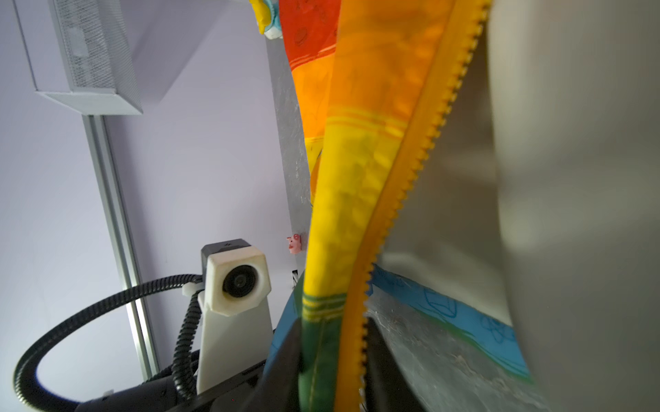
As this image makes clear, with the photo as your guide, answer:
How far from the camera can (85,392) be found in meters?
0.524

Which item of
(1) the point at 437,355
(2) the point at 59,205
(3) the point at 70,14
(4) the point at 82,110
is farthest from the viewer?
(2) the point at 59,205

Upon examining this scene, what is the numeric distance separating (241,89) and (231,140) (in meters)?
0.123

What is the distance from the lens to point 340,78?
6.6cm

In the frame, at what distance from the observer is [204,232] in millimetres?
587

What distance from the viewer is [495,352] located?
0.373 ft

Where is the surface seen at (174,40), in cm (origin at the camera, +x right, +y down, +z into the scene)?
(-36.9, -34.4, 53.6)

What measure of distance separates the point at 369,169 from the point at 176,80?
0.660 m

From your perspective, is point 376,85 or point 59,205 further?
point 59,205

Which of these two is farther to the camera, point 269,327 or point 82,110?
point 82,110

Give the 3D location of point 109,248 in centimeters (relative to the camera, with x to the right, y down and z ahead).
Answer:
(-50.1, 10.4, 51.7)

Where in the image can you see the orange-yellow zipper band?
[421,157]

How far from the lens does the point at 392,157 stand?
6.6 centimetres

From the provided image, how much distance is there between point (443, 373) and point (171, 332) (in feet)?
2.213

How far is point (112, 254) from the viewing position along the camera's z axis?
1.704 feet

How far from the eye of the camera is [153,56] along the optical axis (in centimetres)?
52.7

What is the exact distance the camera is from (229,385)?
12.8cm

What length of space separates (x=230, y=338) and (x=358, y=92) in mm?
130
